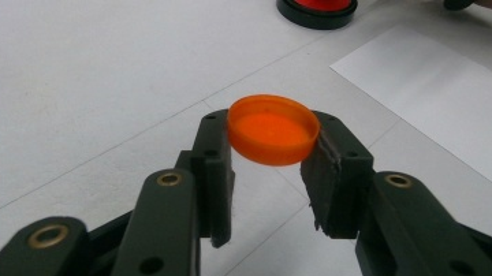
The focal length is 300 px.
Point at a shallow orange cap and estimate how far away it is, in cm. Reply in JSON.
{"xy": [268, 144], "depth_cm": 9.3}
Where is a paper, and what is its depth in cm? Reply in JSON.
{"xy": [468, 107], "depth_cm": 20.9}
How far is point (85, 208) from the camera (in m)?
0.143
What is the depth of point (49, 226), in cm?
6.1
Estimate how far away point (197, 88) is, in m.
0.195
